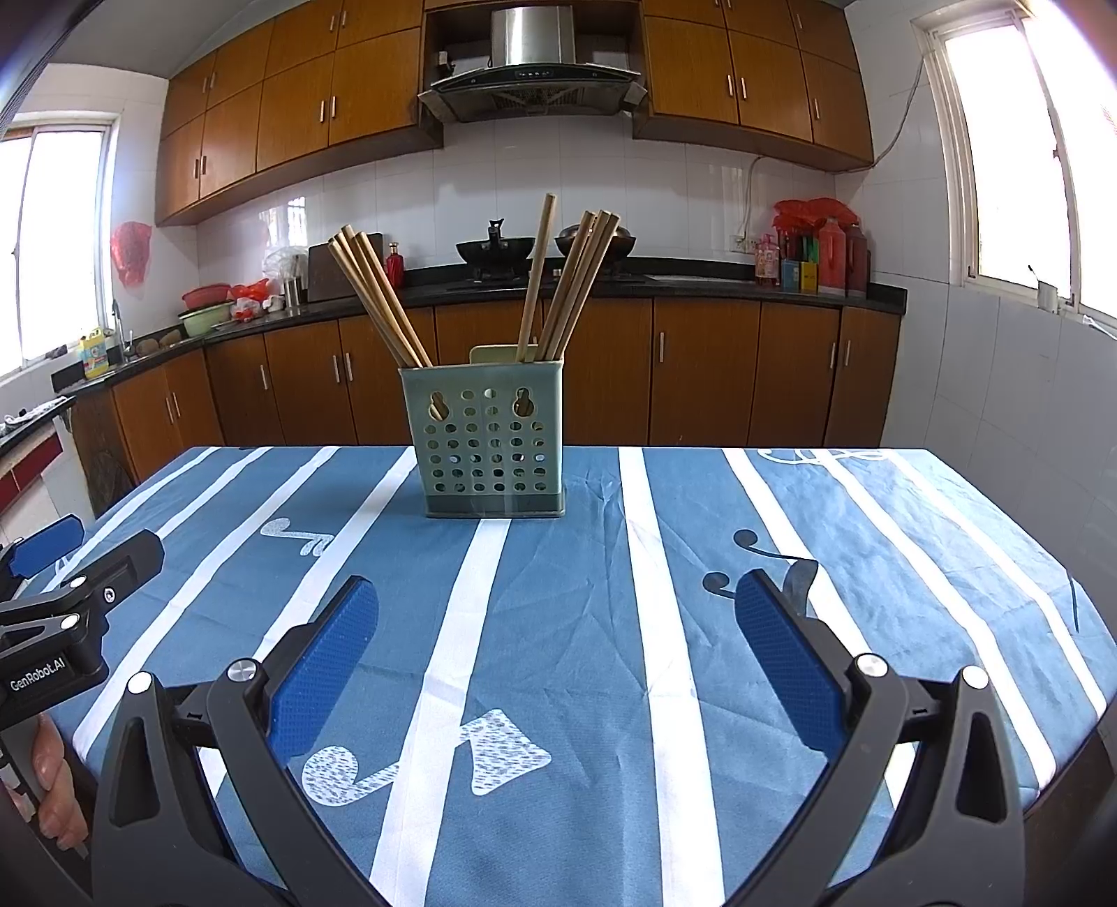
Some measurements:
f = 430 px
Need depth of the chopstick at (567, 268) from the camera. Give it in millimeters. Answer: about 276 mm
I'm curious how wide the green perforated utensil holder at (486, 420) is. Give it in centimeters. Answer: about 12.6 cm
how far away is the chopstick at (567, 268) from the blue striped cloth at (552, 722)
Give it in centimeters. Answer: about 28.2 cm
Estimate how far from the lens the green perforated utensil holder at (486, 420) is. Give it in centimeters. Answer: about 34.7 cm
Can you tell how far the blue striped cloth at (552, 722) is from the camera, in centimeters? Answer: about 20.1 cm
